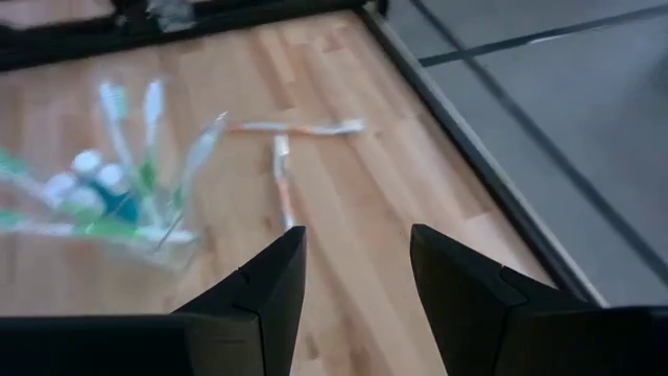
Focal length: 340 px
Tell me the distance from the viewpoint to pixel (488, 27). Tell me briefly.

Depth: 2.092 meters.

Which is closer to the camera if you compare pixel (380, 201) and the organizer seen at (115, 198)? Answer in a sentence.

Pretty sure it's the organizer seen at (115, 198).

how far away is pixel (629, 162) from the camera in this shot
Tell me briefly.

Around 1.617 meters.

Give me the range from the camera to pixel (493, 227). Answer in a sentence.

It's about 0.417 meters away.

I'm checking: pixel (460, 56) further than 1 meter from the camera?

yes

